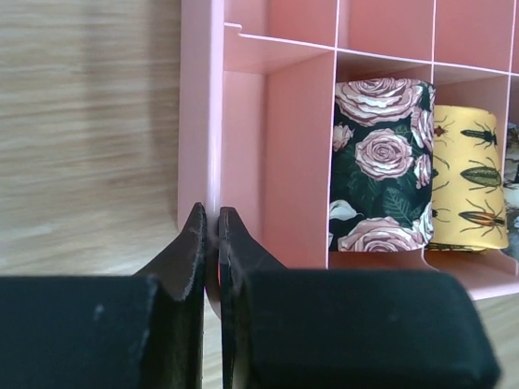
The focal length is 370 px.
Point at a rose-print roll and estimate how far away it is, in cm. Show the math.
Pixel: (382, 171)
Endpoints: (380, 251), (383, 79)
Size in the image = √((383 − 380)² + (251 − 79)²) = 172 px
Real size ≈ 7.6 cm
Distance = focal length × real size / size in the image = 370 × 7.6 / 172 = 16.3 cm
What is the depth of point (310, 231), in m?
0.176
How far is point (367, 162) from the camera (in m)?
0.163
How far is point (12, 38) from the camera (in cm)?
17.7
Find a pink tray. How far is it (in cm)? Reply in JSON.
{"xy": [288, 19], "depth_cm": 19.7}
